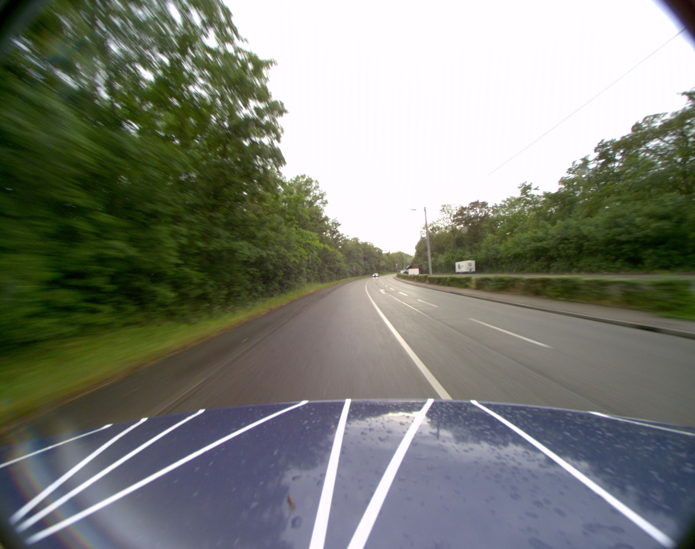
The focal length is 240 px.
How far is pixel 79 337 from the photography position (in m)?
5.93

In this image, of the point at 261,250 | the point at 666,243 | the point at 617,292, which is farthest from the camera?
the point at 666,243

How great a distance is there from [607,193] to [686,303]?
4818 cm

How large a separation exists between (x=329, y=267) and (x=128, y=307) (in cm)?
3893

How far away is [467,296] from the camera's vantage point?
14.6 meters

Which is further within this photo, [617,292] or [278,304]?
[278,304]

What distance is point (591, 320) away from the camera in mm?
7147

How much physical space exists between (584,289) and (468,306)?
3.99 meters

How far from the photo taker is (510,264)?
41.3 m

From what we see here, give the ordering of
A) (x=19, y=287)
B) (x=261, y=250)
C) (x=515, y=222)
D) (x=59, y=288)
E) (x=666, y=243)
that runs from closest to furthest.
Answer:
1. (x=19, y=287)
2. (x=59, y=288)
3. (x=261, y=250)
4. (x=666, y=243)
5. (x=515, y=222)

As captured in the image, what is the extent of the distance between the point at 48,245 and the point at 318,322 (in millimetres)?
6841

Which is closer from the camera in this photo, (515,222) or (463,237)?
(515,222)

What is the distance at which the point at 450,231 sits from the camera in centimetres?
7674

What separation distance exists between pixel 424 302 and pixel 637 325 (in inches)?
307

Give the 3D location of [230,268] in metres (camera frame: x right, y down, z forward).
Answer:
(-6.34, -0.49, 13.13)

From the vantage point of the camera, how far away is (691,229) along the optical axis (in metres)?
17.9

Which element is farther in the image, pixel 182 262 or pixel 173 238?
pixel 182 262

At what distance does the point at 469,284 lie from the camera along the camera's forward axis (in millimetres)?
17873

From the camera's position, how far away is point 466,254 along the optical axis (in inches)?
2408

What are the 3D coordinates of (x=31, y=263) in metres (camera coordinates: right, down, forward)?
(-6.08, -0.26, 4.68)

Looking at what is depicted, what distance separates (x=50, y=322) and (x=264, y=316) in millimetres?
5566

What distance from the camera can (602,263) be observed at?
80.4 feet

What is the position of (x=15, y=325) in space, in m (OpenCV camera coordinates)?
(-5.43, 0.78, 3.97)
